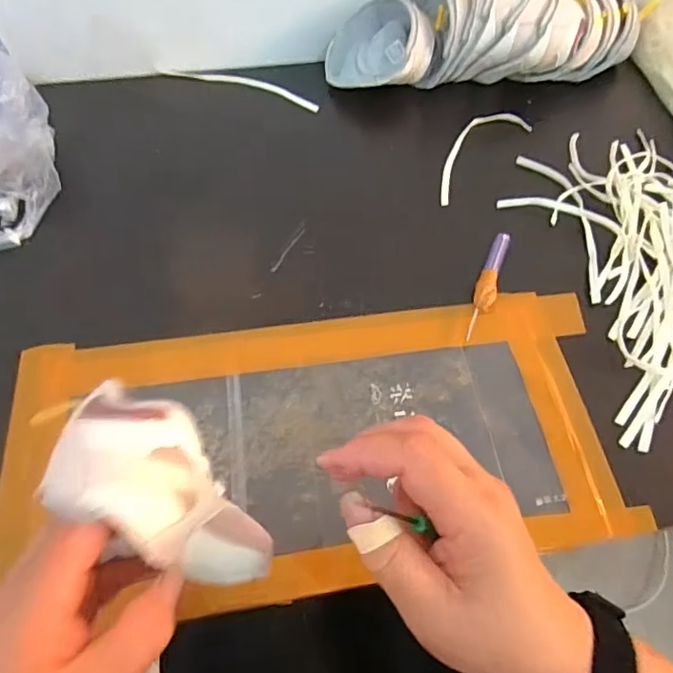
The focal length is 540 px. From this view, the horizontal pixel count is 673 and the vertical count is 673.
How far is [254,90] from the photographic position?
2.067 ft

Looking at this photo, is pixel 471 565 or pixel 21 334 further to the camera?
pixel 21 334

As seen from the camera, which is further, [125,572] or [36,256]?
[36,256]

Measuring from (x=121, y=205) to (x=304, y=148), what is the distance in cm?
21.8

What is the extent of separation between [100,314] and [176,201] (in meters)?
0.153

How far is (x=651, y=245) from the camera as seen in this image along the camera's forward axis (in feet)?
1.633

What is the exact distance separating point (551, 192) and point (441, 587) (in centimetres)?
44.0

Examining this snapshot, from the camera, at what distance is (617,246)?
493 millimetres

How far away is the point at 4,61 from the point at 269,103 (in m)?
0.268

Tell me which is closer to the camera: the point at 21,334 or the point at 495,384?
the point at 495,384

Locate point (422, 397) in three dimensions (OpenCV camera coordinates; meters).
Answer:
(0.068, 0.048, 0.422)

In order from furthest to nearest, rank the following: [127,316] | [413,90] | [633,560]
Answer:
[633,560] > [413,90] > [127,316]

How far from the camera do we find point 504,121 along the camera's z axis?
0.599 meters

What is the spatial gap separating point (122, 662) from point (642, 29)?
2.677ft

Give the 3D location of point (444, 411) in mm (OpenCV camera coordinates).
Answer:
(84, 58, 416)

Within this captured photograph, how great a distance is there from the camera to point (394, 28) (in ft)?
2.056

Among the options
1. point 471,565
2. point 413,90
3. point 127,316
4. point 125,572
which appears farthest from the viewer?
point 413,90

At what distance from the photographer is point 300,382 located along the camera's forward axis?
0.428 metres

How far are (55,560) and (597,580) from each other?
3.504ft

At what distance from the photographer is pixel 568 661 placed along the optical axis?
236 mm

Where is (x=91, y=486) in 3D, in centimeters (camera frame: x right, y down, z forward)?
(-10.8, 6.6, 23.9)

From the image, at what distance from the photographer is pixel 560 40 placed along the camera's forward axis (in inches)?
22.57

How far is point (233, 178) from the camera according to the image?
0.627m
